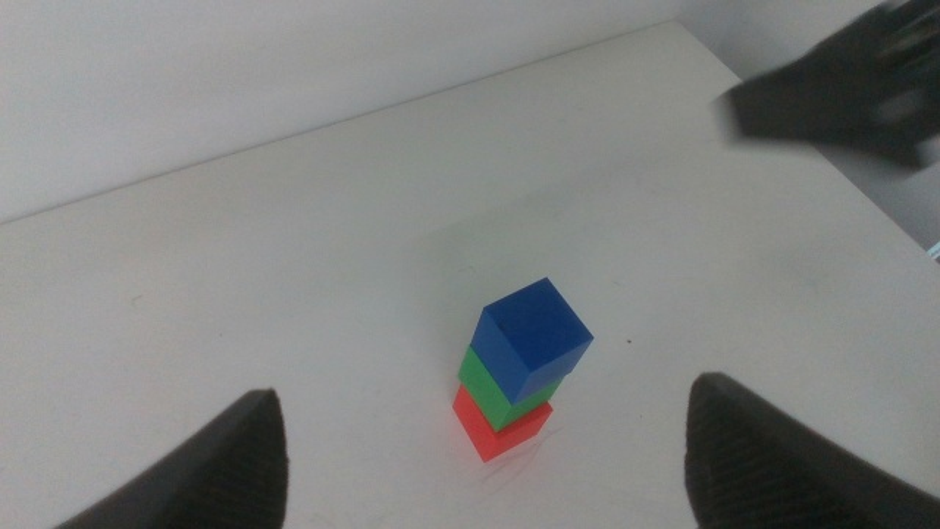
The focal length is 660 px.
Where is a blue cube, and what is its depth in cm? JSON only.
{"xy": [533, 338], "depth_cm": 39.9}
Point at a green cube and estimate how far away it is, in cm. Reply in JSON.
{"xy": [501, 412], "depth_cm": 43.7}
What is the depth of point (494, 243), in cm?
64.2
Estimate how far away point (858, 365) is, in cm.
60.3
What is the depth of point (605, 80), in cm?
80.7
